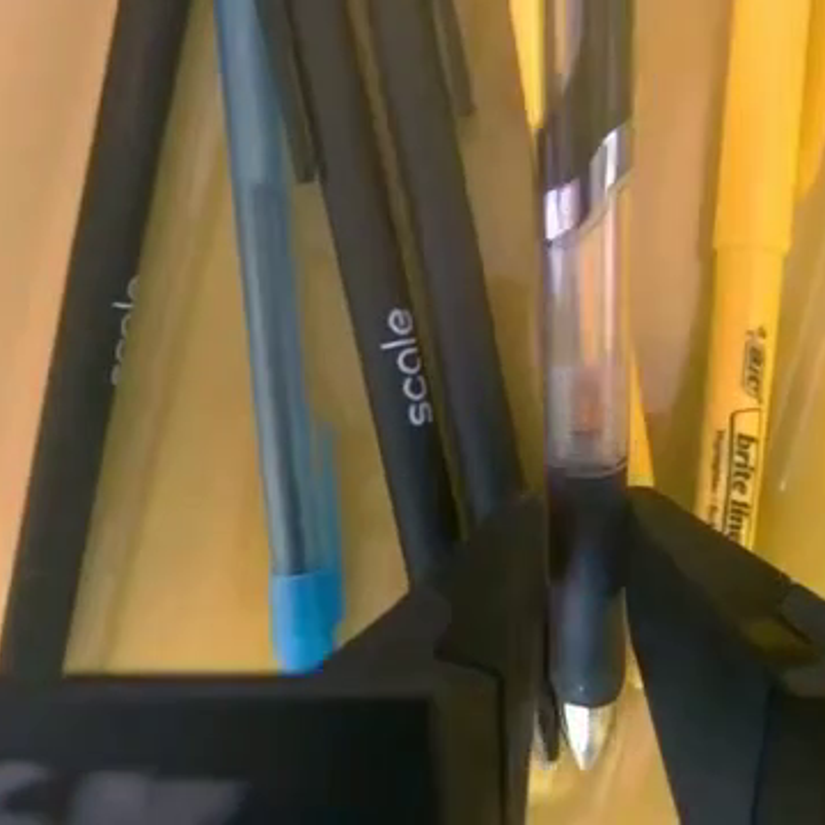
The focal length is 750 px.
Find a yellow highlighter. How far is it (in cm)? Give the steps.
Pixel: (755, 296)
Edge pixels: (714, 269), (783, 274)
Span in the image = √((783 - 714)² + (274 - 269)²) = 69 px
Physical span ≈ 1.0 cm
Depth = focal length × physical span / span in the image = 750 × 1.0 / 69 = 10.9 cm
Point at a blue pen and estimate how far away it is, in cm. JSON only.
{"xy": [283, 415], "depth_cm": 11.3}
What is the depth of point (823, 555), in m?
0.119
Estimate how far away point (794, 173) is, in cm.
10.9
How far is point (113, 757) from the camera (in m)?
0.035
